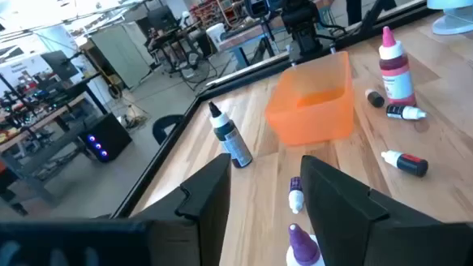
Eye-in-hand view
For alignment with the purple cap at (307, 253), how should the TCP move sideways and vertically in the tool frame?
23 mm to the right, then 60 mm down

How far off are the gripper fingertips from the bottle at (225, 130)?
300 mm

